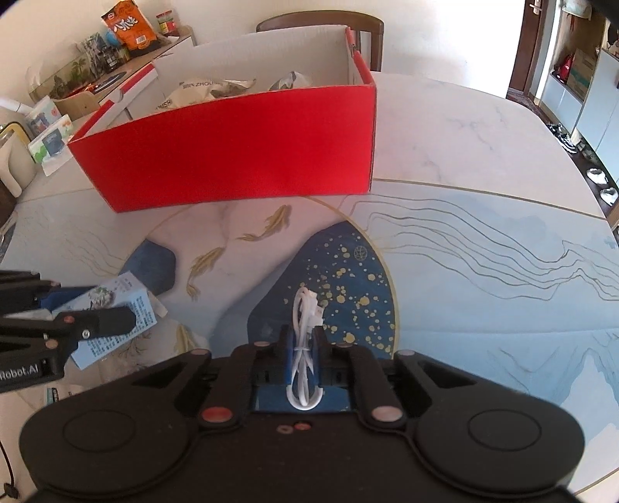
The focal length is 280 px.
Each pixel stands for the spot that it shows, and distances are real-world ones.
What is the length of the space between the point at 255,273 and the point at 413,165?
0.624 feet

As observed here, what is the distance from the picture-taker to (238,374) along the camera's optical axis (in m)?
0.078

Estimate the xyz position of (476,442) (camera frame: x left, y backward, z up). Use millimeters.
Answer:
(-34, -41, -35)

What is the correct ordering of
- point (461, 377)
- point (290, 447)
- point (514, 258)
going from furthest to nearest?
point (514, 258)
point (461, 377)
point (290, 447)

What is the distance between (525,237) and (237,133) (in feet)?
0.875

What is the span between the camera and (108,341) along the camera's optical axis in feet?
0.483

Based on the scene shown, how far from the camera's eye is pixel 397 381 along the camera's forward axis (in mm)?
83

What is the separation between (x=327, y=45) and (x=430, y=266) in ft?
0.977

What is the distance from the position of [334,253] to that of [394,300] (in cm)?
5.8

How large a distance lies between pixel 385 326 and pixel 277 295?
79 mm

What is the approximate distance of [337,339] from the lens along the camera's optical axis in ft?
0.610

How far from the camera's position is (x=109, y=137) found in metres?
0.186

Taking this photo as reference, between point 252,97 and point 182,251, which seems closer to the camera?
point 252,97

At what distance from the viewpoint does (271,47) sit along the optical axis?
293 millimetres

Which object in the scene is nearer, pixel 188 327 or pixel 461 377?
pixel 461 377

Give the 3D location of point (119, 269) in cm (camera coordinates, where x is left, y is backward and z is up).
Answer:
(17.7, -23.7, -0.6)

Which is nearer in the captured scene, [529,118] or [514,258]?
[514,258]

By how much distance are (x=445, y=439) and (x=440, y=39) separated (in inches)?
47.22

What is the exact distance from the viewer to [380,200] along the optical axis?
0.246 meters

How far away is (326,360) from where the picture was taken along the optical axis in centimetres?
9.7

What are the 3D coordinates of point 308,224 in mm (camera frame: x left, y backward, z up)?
(-5, -239, 33)

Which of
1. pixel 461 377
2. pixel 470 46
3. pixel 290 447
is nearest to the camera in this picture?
pixel 290 447

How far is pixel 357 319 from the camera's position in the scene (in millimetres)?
192
